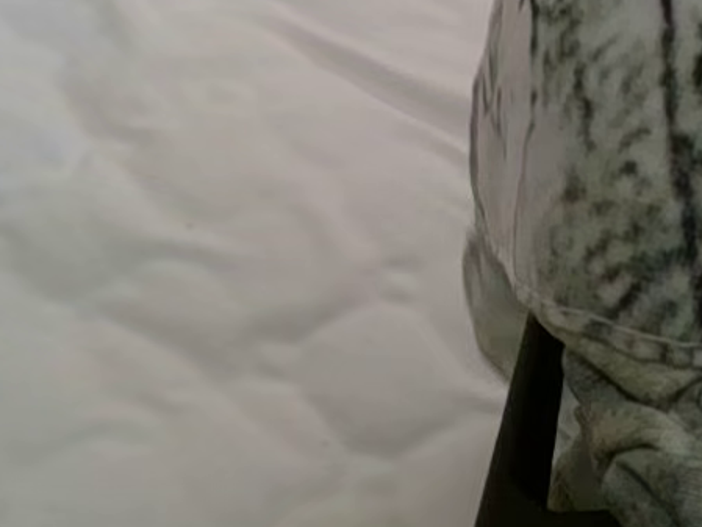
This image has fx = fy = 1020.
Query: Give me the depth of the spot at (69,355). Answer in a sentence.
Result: From where the picture was taken, the spot at (69,355) is about 42.7 cm away.
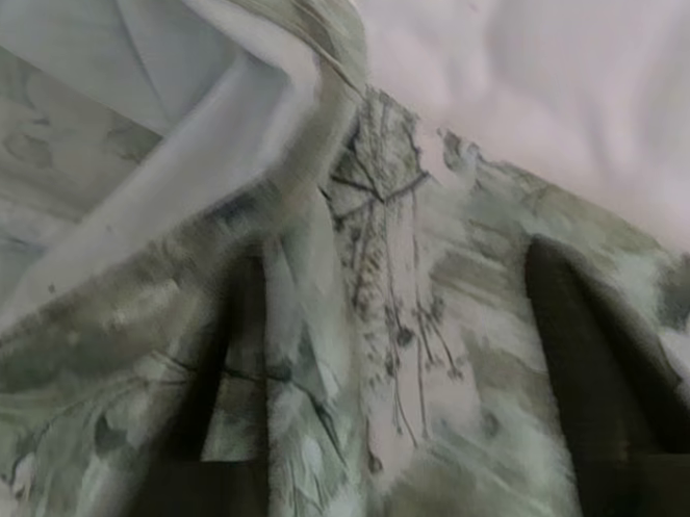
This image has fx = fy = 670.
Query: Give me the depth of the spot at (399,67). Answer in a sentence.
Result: From where the picture was taken, the spot at (399,67) is about 24.4 cm away.
